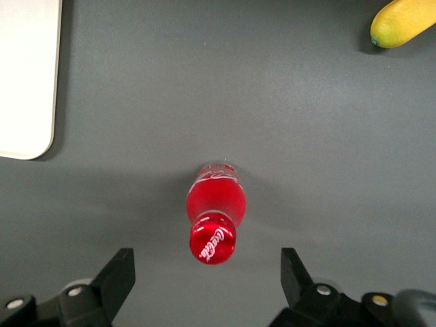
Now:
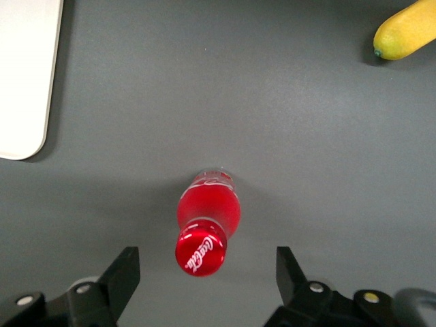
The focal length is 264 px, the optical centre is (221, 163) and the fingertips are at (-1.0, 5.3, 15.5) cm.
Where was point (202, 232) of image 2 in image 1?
[213, 225]
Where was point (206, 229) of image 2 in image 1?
[217, 222]
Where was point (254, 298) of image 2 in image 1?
[260, 282]
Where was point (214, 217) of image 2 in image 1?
[223, 210]
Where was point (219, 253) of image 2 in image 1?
[230, 243]
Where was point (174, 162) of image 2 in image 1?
[178, 156]
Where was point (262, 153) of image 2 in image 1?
[264, 144]
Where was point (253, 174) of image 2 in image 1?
[256, 165]
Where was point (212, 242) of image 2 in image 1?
[223, 233]
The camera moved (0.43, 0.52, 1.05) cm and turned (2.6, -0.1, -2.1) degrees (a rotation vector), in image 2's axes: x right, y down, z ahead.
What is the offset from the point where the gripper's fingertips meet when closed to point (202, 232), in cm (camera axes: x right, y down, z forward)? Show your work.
Match in image 1: (213, 225)
Lens distortion: small
Corrected for the turn = (213, 225) rotated by (-2.6, 0.1, 2.1) degrees = (211, 237)
Shift in x = 211 - 202 = 9 px, too small to triangulate
Estimated depth ≈ 13.9 cm
Right of the camera = (x - centre x) · depth / focal length = (202 - 221) · 13.9 / 264 = -1.0 cm
Down from the camera = (y - centre y) · depth / focal length = (232 - 163) · 13.9 / 264 = 3.6 cm
From the fingertips = (right, down, depth) - fingertips = (-1.0, 3.6, 13.9) - (-1.0, 5.3, 15.5) = (0.0, -1.7, -1.6) cm
Between the fingers? no
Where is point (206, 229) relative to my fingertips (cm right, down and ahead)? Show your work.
Match in image 1: (217, 222)
Lens distortion: small
Corrected for the turn = (217, 222) rotated by (-2.6, 0.1, 2.1) degrees = (215, 235)
Shift in x = 215 - 206 = 9 px, too small to triangulate
Estimated depth ≈ 14.0 cm
Right of the camera = (x - centre x) · depth / focal length = (206 - 221) · 14.0 / 264 = -0.8 cm
Down from the camera = (y - centre y) · depth / focal length = (229 - 163) · 14.0 / 264 = 3.5 cm
From the fingertips = (right, down, depth) - fingertips = (-0.8, 3.5, 14.0) - (-1.0, 5.3, 15.5) = (0.2, -1.8, -1.5) cm
Between the fingers? no
